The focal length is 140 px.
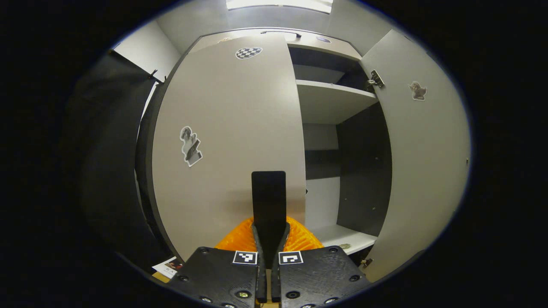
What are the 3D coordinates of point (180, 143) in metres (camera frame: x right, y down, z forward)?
(-0.138, -0.022, 0.168)

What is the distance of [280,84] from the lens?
7.37 inches

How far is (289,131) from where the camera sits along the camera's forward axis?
7.10 inches

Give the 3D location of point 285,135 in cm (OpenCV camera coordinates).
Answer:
(1.6, -3.1, 18.0)

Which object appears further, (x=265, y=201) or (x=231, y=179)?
(x=231, y=179)

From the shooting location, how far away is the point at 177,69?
181 mm

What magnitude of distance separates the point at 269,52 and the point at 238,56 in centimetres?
6.1

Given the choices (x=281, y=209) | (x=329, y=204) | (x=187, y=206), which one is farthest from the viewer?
(x=329, y=204)

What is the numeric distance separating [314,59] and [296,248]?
38.1cm

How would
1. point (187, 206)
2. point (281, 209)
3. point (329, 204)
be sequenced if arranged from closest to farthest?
point (281, 209) < point (187, 206) < point (329, 204)

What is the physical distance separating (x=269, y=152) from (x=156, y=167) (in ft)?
0.60

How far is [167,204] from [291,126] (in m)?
0.23

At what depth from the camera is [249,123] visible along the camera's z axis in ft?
0.59

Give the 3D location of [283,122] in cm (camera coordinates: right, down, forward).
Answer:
(1.4, -5.1, 18.1)

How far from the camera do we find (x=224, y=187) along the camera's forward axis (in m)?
0.17

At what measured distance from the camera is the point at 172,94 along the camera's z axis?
17.4 cm

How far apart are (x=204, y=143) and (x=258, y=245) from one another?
15.6 cm

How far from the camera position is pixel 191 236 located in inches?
6.02

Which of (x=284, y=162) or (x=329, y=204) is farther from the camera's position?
(x=329, y=204)

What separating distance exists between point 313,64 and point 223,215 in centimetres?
40.5

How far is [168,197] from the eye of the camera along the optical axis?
0.514 ft

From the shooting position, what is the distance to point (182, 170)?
165 millimetres
